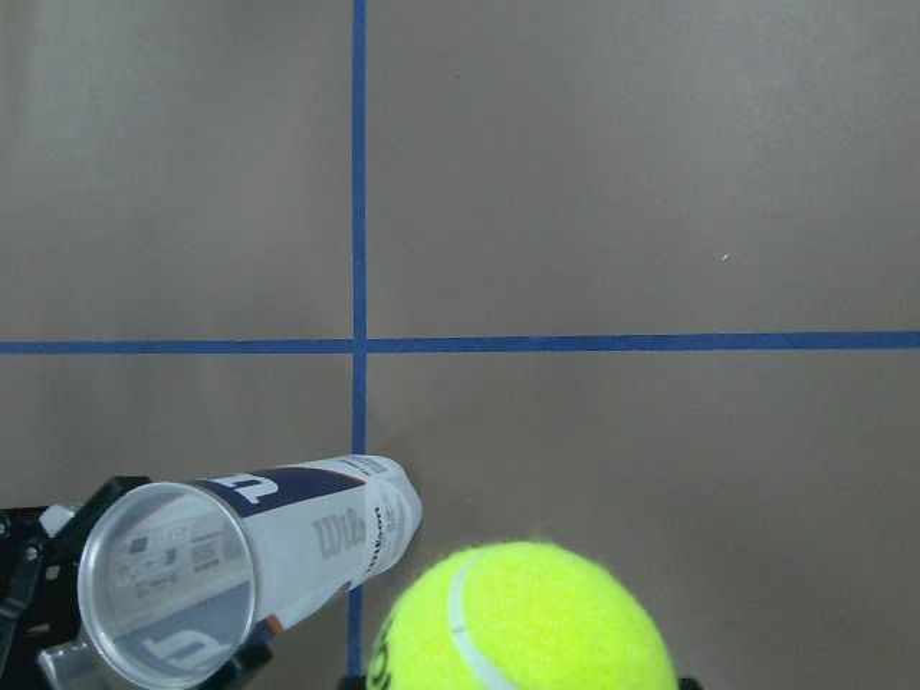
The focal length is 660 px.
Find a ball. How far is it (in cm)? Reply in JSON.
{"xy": [519, 614], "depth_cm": 12.9}
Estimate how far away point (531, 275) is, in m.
0.437
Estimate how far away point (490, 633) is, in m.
0.125
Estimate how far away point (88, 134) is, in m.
0.538
